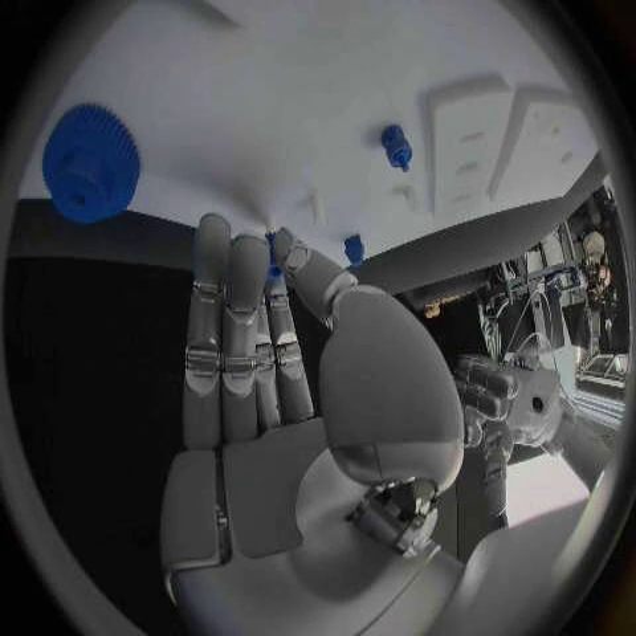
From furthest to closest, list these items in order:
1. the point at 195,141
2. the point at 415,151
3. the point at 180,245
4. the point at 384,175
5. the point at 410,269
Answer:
the point at 410,269
the point at 180,245
the point at 384,175
the point at 415,151
the point at 195,141

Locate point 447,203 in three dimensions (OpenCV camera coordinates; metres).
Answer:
(0.124, -0.085, 0.124)

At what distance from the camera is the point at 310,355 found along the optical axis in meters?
0.813

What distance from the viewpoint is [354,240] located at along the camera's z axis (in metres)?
0.176

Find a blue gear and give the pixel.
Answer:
(85,159)

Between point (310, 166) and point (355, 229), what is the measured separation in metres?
0.090

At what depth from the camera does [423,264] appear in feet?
1.042

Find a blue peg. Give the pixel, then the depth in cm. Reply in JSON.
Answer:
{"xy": [392, 145], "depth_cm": 7.1}

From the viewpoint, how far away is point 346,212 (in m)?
0.142

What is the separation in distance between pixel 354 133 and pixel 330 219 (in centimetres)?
7.5

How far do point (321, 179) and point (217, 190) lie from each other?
2.68 inches

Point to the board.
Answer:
(265,93)

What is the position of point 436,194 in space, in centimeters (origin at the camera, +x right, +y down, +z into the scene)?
(10.1, -8.1, 11.1)

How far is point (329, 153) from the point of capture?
8.6 centimetres

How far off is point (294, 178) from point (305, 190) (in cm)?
1.3

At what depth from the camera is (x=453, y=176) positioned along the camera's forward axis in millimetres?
91

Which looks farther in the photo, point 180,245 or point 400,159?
point 180,245

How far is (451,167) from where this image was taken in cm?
8.4

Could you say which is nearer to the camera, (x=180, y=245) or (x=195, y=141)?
(x=195, y=141)

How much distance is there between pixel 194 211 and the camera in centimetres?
10.3
